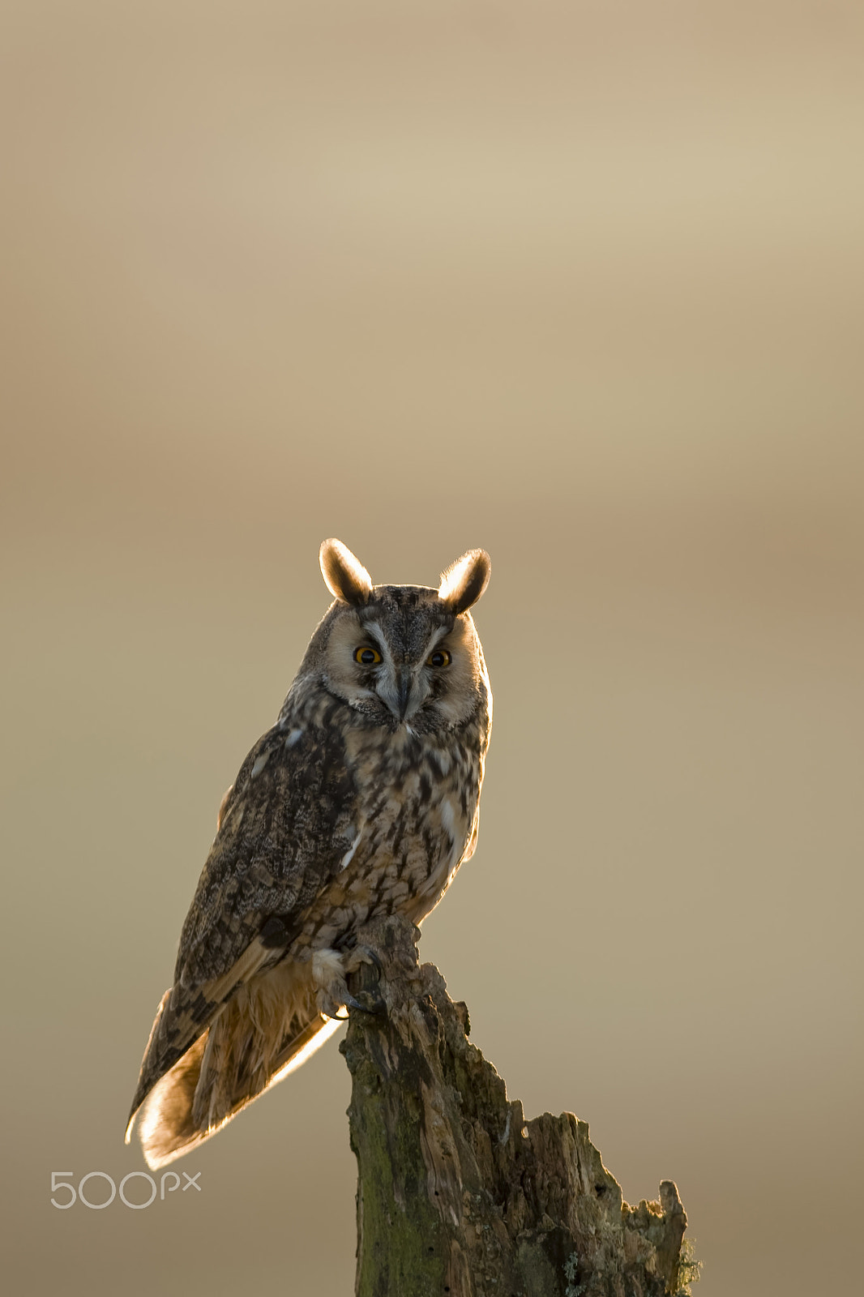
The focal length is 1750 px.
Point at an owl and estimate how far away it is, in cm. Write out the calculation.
Location: (323, 846)
Opposite edges: (162, 1162), (474, 550)
Apparent size = sqrt((474 - 162)^2 + (1162 - 550)^2) = 687 px
True size ≈ 36.0 cm
Depth = focal length * true size / apparent size = 1750 * 36.0 / 687 = 91.7 cm
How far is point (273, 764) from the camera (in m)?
0.92
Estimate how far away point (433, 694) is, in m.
0.92
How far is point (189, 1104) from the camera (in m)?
0.96
